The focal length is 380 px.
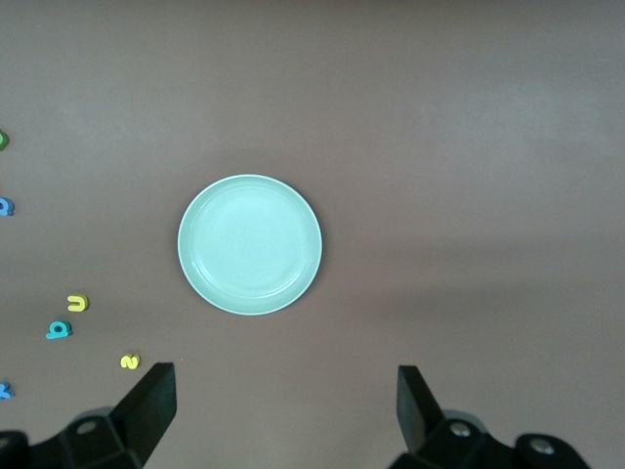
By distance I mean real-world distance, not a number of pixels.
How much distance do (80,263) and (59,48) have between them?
291 millimetres

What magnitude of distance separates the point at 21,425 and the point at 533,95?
90.8 cm

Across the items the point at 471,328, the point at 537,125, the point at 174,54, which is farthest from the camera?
the point at 471,328

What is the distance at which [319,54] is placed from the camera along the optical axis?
50.9 cm

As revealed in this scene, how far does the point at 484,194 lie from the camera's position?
1.802ft

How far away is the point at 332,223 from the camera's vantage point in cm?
54.7

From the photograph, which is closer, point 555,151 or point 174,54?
point 174,54

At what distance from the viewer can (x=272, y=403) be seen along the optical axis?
0.590 metres

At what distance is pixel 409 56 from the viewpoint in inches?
20.24

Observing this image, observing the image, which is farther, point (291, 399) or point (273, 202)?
point (291, 399)

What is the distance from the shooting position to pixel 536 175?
54.8 cm

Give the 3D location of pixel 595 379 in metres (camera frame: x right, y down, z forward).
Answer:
(0.450, 0.230, 0.601)

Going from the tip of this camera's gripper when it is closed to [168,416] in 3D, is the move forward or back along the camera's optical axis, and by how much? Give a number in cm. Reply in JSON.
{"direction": "back", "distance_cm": 2.5}

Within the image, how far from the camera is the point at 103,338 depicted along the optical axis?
563mm

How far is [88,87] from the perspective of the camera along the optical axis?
19.79 inches

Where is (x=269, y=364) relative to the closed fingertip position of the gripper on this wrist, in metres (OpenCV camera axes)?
(-0.060, 0.138, 0.415)

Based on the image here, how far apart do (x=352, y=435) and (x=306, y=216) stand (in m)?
0.362

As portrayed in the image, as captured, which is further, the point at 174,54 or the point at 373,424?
the point at 373,424

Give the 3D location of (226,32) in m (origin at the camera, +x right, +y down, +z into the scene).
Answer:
(-0.118, -0.270, 0.499)

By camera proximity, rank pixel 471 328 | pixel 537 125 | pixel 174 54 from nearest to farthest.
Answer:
pixel 174 54
pixel 537 125
pixel 471 328

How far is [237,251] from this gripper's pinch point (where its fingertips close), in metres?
0.395

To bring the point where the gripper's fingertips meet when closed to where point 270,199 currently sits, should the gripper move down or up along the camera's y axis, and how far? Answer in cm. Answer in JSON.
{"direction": "up", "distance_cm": 11.1}

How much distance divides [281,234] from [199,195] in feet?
0.408

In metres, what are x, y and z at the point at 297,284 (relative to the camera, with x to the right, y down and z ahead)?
(-0.025, 0.070, 0.546)

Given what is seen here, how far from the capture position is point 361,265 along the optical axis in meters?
0.559

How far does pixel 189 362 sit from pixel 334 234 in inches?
11.60

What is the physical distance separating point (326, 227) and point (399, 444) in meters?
0.374
